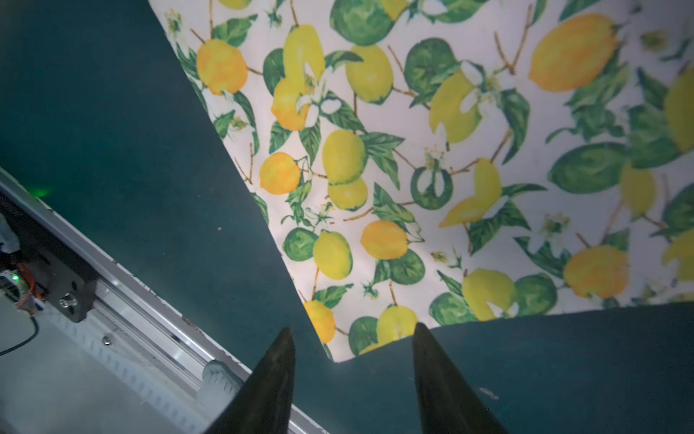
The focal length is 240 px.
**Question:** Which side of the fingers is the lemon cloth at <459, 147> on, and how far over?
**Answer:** 2.0 inches to the right.

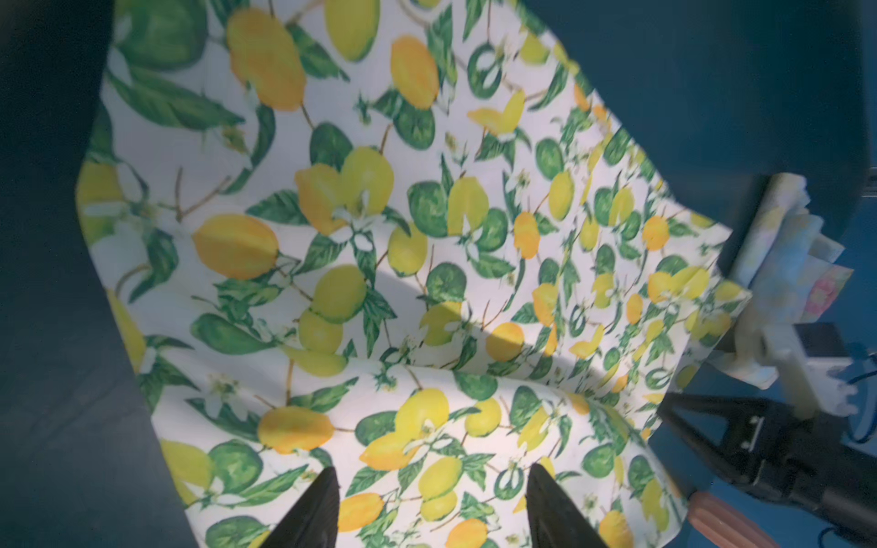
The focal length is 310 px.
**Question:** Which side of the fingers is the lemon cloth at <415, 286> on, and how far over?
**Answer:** 0.4 inches to the left.

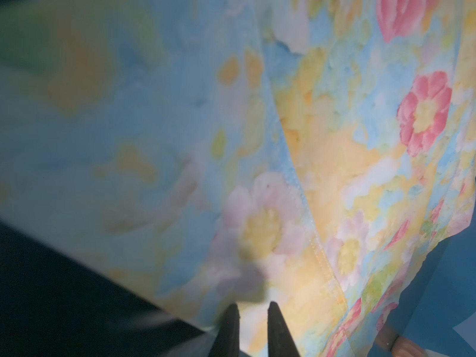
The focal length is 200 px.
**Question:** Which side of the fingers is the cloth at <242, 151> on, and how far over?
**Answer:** 0.2 inches to the left.

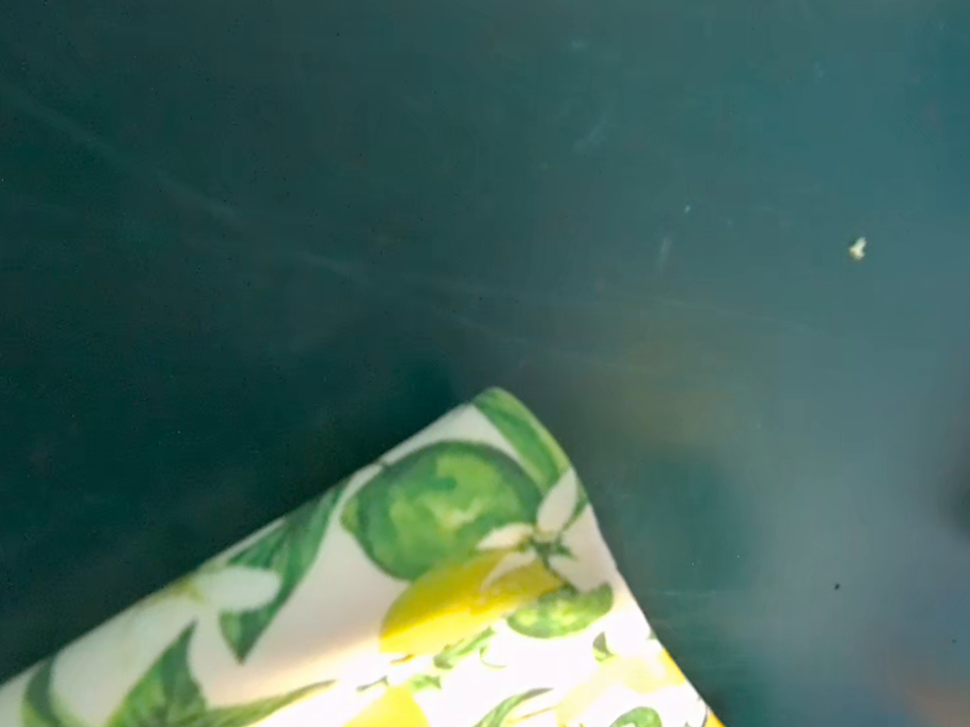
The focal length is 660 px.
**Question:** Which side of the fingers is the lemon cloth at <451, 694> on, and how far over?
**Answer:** 0.2 inches to the left.

